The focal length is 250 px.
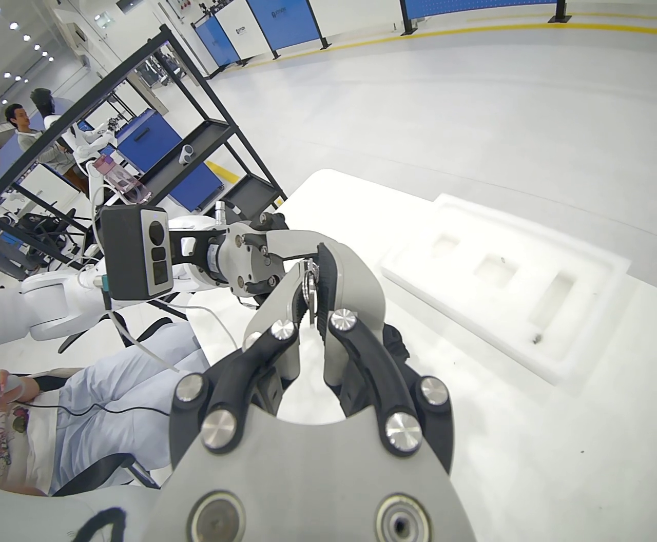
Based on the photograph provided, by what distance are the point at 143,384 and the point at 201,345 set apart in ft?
0.940

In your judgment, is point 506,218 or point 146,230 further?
point 506,218

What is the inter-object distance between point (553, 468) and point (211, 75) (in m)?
6.889

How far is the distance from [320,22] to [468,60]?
246.5 centimetres

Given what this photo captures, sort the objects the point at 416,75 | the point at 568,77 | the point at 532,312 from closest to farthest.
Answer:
the point at 532,312 < the point at 568,77 < the point at 416,75

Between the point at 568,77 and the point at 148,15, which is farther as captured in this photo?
the point at 148,15

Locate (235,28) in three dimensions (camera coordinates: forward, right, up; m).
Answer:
(4.136, -1.501, 4.074)

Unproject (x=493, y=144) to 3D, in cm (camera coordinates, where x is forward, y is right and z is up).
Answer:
(130.0, 96.5, 62.8)

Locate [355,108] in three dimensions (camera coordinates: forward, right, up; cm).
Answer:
(213.2, 31.4, 132.0)

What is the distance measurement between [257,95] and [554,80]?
11.226ft

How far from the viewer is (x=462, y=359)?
364 mm

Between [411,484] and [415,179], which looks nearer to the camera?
[411,484]

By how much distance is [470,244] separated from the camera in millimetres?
422

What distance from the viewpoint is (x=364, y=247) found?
0.550 metres

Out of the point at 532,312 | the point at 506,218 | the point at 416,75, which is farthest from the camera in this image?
the point at 416,75

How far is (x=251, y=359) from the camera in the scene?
0.253 ft

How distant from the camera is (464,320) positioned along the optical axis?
0.365 m

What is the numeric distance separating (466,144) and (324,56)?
2.949m

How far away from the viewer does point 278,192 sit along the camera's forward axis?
1.189 metres

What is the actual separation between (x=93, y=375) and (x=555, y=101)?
247.6 cm

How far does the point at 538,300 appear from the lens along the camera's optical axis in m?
0.337

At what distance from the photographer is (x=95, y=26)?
3.955 metres

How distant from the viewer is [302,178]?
1.878 meters
